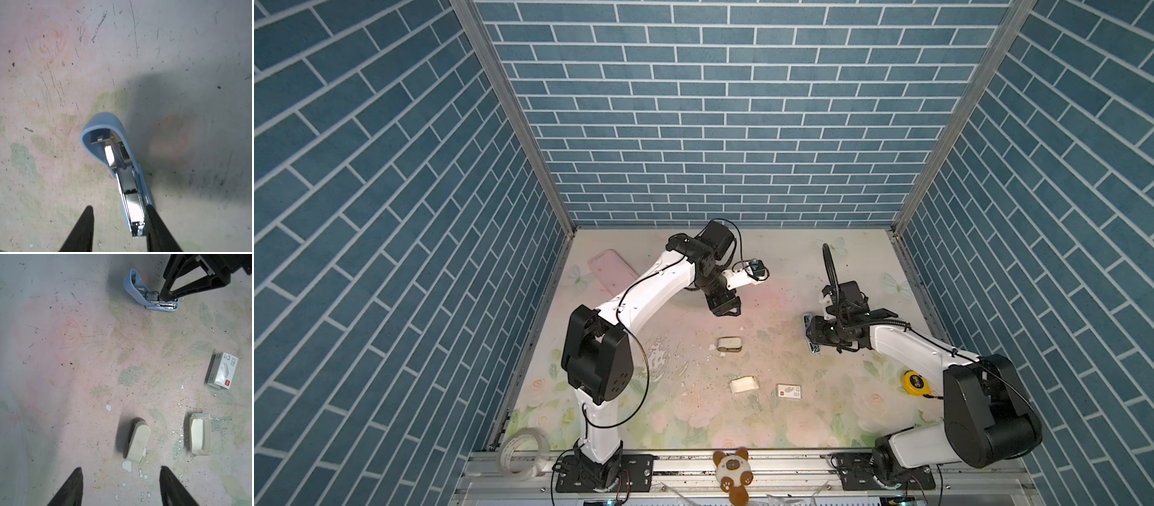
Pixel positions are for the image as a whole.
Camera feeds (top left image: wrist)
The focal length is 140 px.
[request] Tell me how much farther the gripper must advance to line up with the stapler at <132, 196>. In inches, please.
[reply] 1 in
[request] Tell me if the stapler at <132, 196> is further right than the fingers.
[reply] yes
